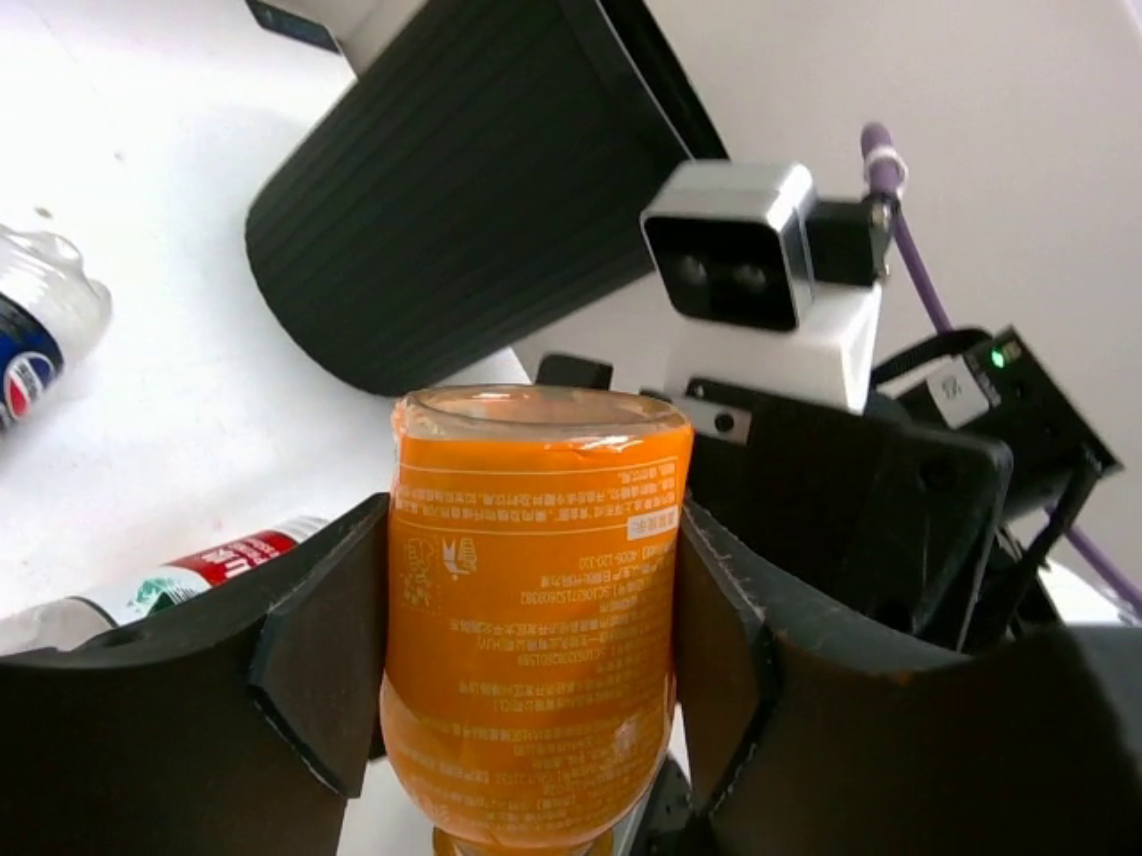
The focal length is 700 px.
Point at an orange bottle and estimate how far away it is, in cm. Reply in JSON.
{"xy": [529, 687], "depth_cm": 11.1}
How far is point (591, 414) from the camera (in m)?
0.13
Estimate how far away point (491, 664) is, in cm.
11.2
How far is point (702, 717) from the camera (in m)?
0.11
